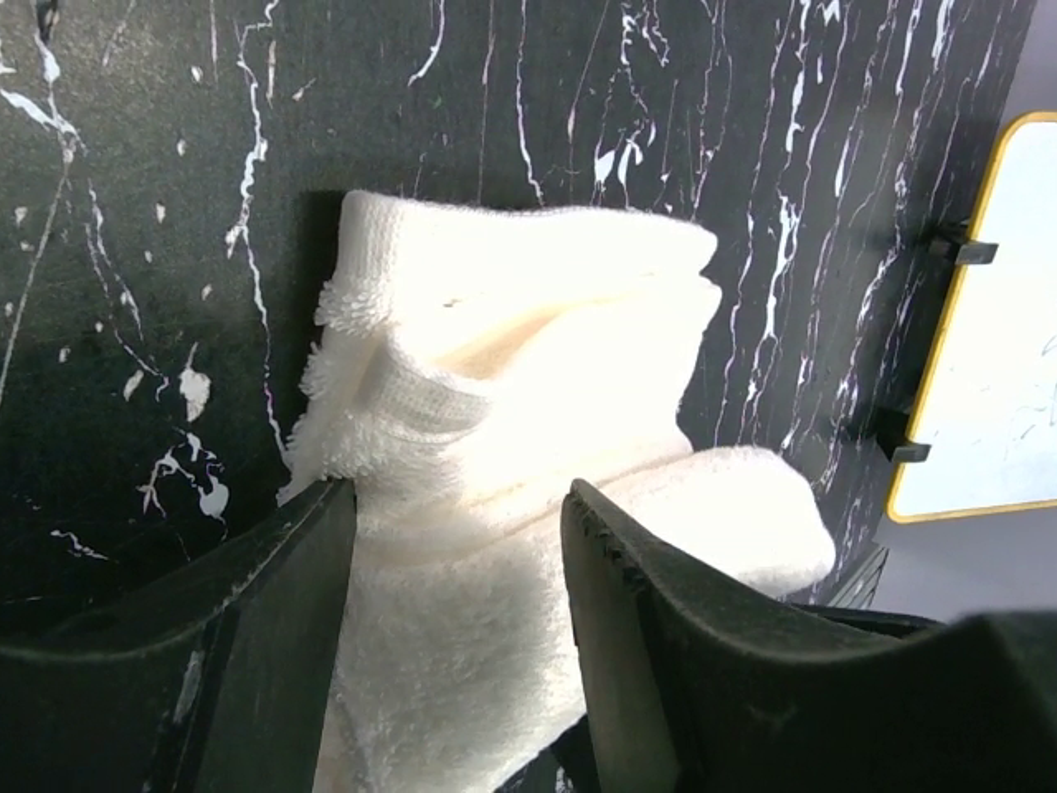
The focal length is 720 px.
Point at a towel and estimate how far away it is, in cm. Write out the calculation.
Pixel: (516, 321)
Edge pixels: (555, 736), (560, 209)
Span in pixels = √((560 - 555)² + (736 - 209)²) = 527 px
Physical span ≈ 12.2 cm
Depth = focal length · physical span / span in pixels = 720 · 12.2 / 527 = 16.7 cm
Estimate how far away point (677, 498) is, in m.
0.178
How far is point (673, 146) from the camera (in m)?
0.214
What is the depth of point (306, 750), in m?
0.108
